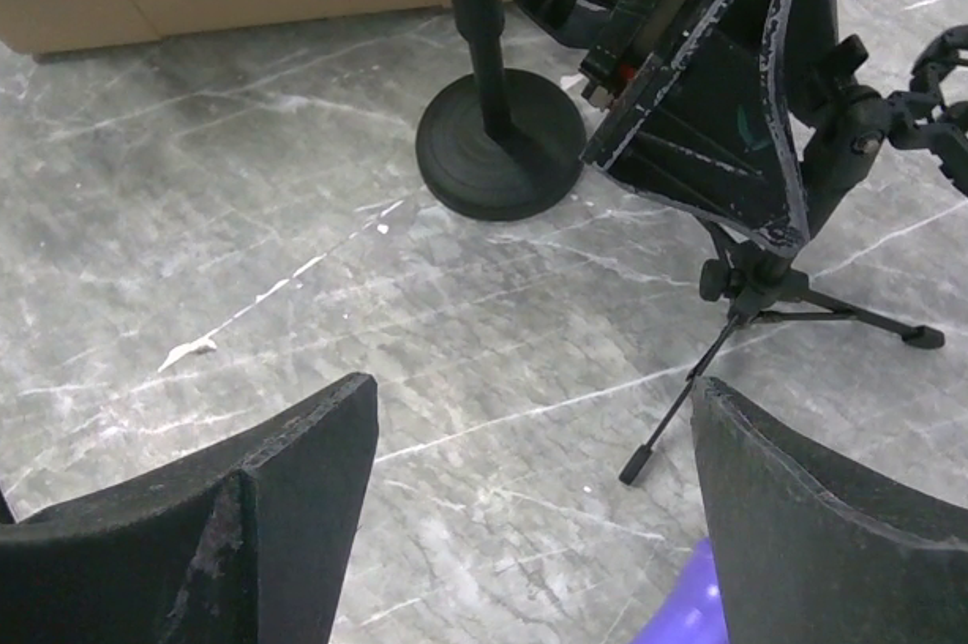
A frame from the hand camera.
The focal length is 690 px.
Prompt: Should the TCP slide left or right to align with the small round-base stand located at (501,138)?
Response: left

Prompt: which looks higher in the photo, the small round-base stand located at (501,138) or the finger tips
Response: the small round-base stand located at (501,138)

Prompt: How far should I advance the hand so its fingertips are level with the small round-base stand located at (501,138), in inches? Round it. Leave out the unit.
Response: 11

